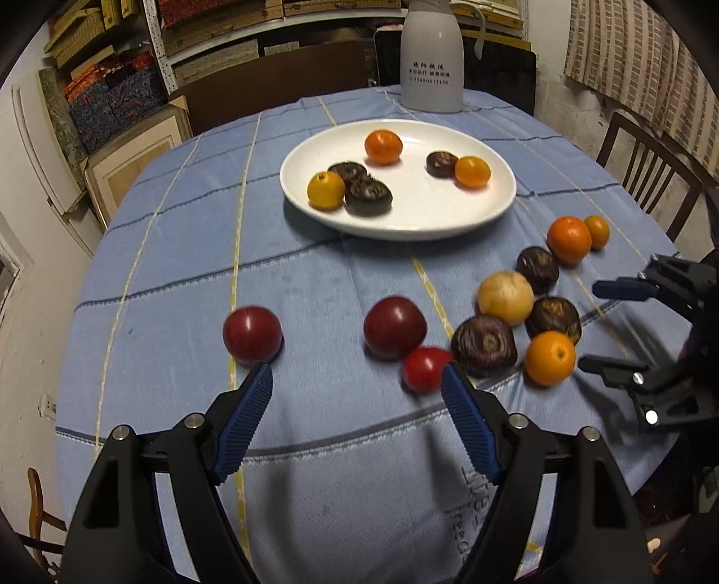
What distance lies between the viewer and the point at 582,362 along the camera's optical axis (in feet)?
0.442

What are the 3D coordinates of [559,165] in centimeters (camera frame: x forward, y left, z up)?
(32.3, -33.2, 21.2)

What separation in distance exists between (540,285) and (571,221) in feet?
0.261

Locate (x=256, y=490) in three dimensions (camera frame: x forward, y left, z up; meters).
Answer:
(0.129, 0.060, -0.118)

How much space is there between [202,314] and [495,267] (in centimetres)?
25.5

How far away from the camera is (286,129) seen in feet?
1.494

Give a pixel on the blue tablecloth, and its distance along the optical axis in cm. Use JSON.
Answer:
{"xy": [180, 252], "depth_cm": 26.7}

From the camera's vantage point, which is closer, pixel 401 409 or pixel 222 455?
pixel 222 455

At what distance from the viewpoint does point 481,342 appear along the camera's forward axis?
156 mm

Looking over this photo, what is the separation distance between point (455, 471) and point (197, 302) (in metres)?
0.241

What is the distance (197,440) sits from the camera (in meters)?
0.063

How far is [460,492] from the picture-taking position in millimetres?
118

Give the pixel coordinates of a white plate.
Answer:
(450,220)

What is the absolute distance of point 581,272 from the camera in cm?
20.2

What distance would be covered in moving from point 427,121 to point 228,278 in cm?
44.0

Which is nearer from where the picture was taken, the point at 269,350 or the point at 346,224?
the point at 269,350

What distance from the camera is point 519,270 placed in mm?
198

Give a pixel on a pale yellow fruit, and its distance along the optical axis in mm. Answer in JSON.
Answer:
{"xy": [506, 298], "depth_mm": 164}

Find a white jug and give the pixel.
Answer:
(432, 56)

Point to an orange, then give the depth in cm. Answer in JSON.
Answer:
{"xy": [549, 358], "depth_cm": 13.1}

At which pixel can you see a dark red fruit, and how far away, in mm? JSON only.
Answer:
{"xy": [253, 335], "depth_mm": 161}

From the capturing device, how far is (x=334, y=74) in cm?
93.9

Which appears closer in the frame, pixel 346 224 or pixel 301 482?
pixel 301 482
